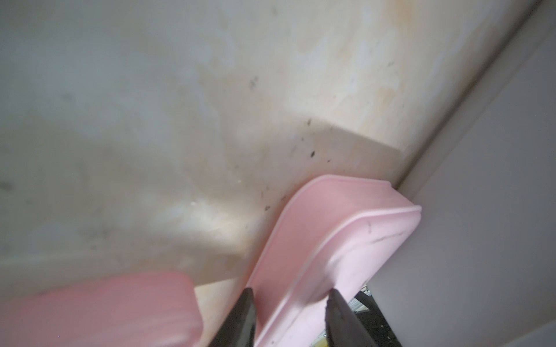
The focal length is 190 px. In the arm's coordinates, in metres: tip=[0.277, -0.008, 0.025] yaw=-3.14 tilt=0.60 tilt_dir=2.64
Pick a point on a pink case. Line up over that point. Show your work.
Pink case: pixel (346, 221)
Going straight down, the gripper lands at: (284, 292)
Offset right in the image ~ 0.022 m
Offset up in the image ~ 0.047 m
Image right, in the arm's axes = (cos(yaw), sin(yaw)) = (cos(-3.14), sin(-3.14)) = (-1.000, -0.002)
Image up, in the arm's axes = (-sin(yaw), cos(yaw)) = (0.002, -1.000)
Move = offset right * image right + offset up * image up = 0.022 * (-1.000, -0.002) + 0.047 * (0.002, -1.000) = (-0.022, -0.047) m
Goal = tip + move = (0.277, -0.008) + (-0.022, -0.047) = (0.255, -0.055) m
Length of the move = sqrt((-0.022)**2 + (-0.047)**2) = 0.052 m
Already lined up (within 0.02 m)? 0.052 >= 0.02, so no
